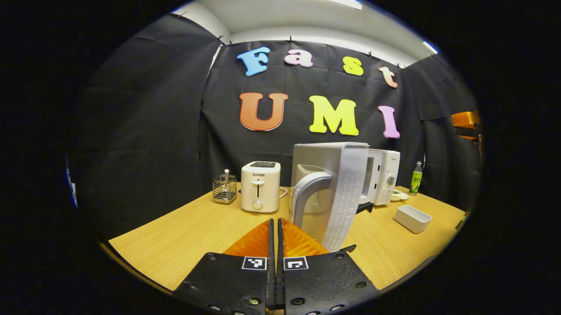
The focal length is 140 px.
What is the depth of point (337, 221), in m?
0.131
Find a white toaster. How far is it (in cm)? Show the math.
Pixel: (260, 172)
Edge pixels: (241, 186), (279, 187)
Apparent size = sqrt((279 - 241)^2 + (187 - 186)^2) = 38 px
Real size ≈ 11.4 cm
Distance from the camera = focal length * real size / apparent size = 140 * 11.4 / 38 = 42.0 cm
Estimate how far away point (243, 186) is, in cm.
40.7
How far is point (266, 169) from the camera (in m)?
0.407
